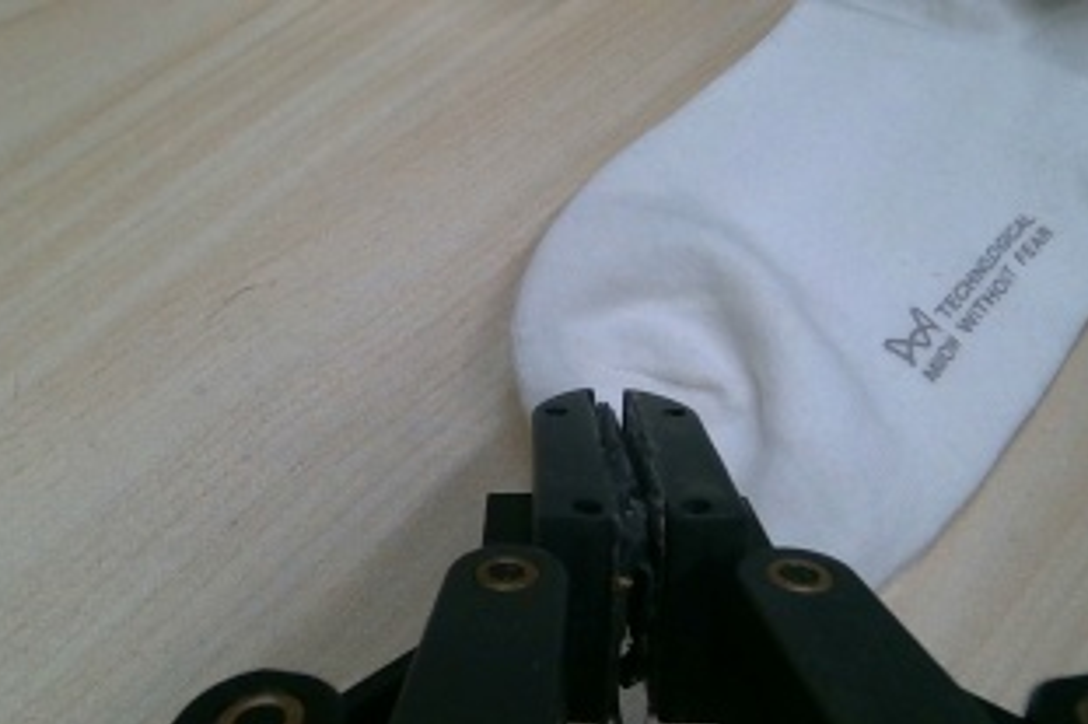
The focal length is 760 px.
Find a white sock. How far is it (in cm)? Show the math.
Position in the image: (830, 267)
Opposite edges: (743, 60), (1069, 346)
Apparent size = √((1069 − 743)² + (346 − 60)²) = 434 px
Actual size ≈ 8.4 cm
Distance = focal length × actual size / apparent size = 760 × 8.4 / 434 = 14.7 cm
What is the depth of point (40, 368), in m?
0.111
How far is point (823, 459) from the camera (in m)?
0.105
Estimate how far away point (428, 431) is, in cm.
11.6
